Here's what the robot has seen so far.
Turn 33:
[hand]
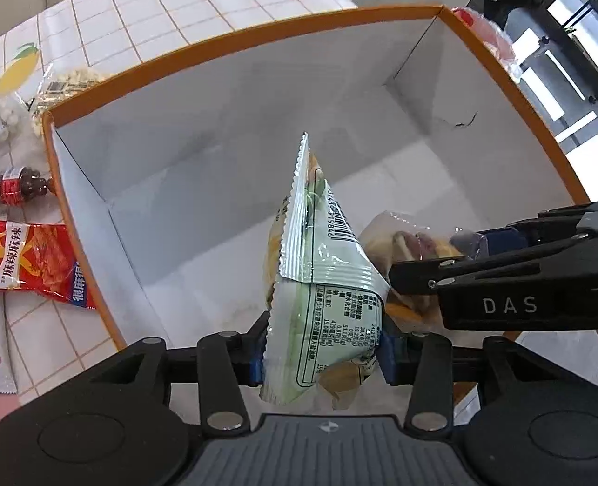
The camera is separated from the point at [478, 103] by 24.2 centimeters.
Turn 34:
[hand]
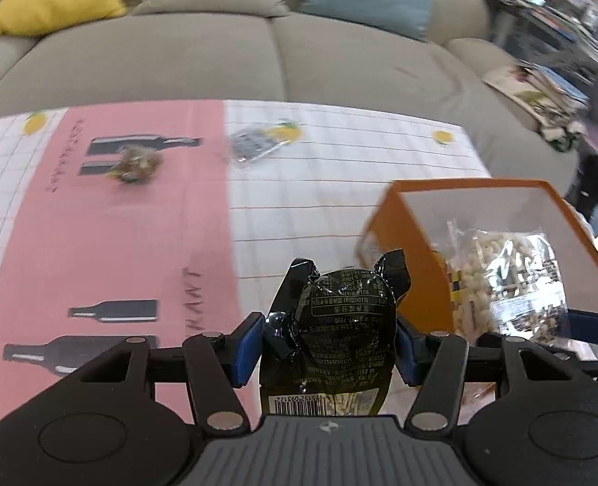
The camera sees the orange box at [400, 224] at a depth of 31.0 centimeters.
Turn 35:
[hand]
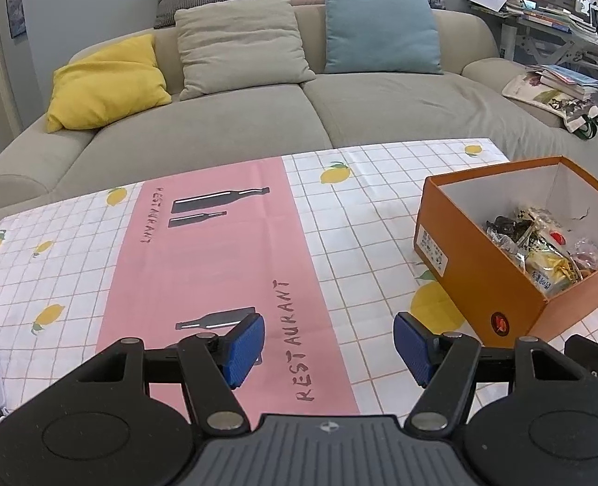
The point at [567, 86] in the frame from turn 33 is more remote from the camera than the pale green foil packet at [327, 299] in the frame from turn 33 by 123.3 centimeters.
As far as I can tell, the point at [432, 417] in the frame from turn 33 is 6.0 centimeters from the camera.
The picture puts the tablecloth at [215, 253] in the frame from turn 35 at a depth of 48.5 centimeters.
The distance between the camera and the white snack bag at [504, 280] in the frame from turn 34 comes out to 13.9 centimeters.
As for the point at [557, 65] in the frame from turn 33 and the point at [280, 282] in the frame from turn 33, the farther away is the point at [557, 65] in the frame from turn 33.
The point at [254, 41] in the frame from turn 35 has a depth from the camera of 102.6 centimeters.
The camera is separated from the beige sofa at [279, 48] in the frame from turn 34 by 75.6 centimeters.
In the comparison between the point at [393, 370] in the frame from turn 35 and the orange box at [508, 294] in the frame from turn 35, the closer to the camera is the orange box at [508, 294] in the frame from turn 35.
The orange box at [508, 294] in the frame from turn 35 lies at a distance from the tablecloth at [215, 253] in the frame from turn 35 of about 37.7 centimeters.
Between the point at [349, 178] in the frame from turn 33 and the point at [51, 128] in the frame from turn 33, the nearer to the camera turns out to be the point at [51, 128] in the frame from turn 33.
